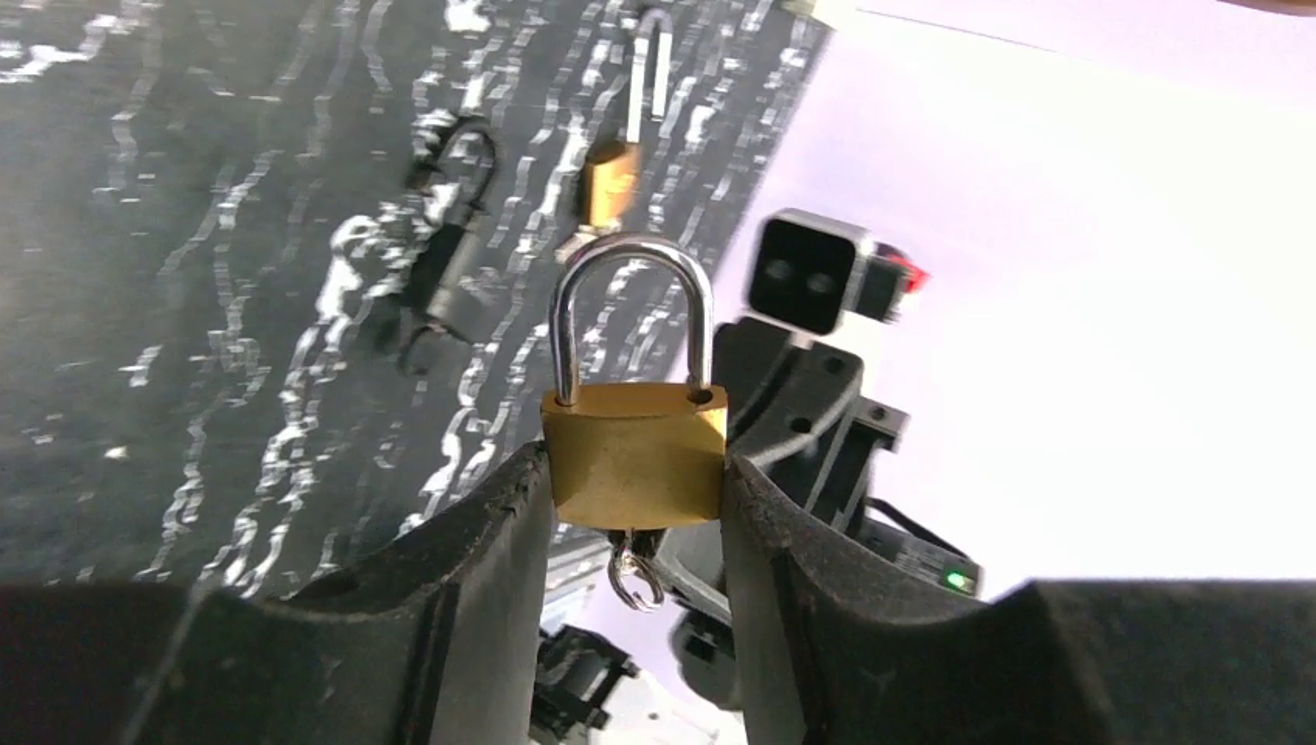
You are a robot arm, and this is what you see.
<question>The length of the long-shackle brass padlock located at x=632, y=433 is what?</question>
<answer>60 mm</answer>
<question>Which one's further back, the long-shackle brass padlock located at x=632, y=433 or the black padlock located at x=446, y=298?</question>
<answer>the black padlock</answer>
<question>For the long-shackle brass padlock located at x=632, y=433, is its width over 70 mm?</question>
<answer>no</answer>
